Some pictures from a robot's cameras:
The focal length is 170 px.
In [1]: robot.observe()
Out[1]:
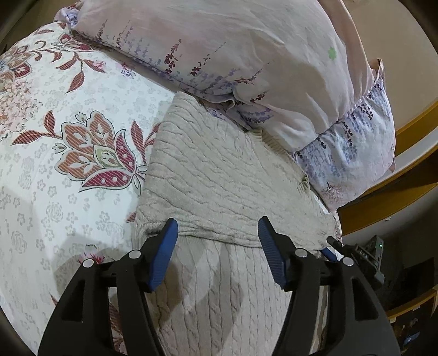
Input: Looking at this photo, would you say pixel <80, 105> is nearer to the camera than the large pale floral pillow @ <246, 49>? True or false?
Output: True
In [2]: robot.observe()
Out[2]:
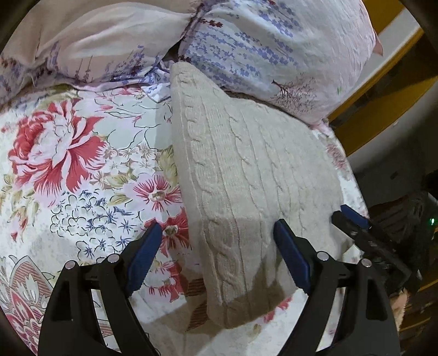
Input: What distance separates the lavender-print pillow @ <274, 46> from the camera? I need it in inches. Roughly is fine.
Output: 7 in
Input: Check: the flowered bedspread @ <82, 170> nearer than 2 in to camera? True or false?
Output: False
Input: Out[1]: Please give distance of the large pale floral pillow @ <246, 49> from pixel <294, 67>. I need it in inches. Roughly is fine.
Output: 3 in
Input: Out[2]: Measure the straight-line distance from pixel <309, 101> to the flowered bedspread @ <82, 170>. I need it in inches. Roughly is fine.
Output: 15 in
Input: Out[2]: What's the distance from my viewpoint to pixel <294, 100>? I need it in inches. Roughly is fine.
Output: 11 in
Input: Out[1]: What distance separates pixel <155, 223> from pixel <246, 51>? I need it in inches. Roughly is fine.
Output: 8 in
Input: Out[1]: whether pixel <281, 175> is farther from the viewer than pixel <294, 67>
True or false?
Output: True
